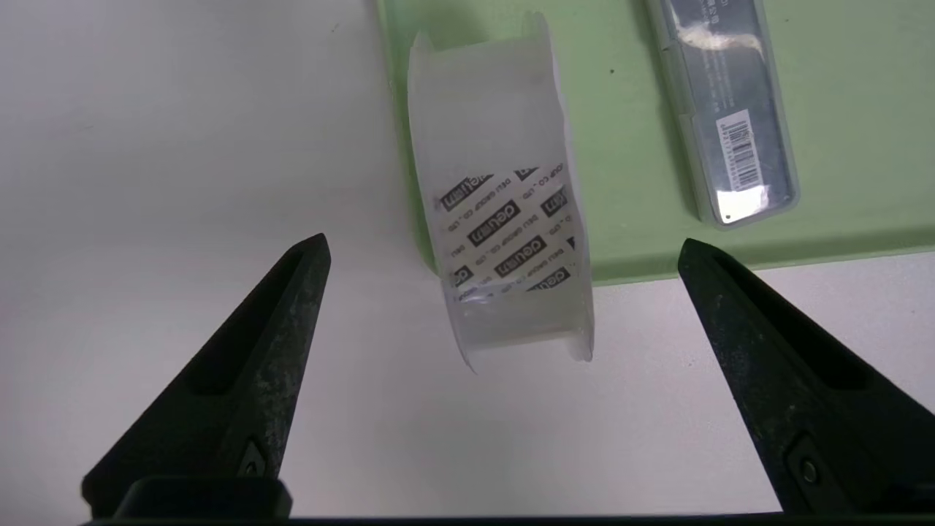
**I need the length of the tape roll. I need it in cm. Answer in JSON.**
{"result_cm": 7.8}

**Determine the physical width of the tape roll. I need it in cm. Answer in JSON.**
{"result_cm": 3.4}

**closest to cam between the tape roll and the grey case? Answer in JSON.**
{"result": "tape roll"}

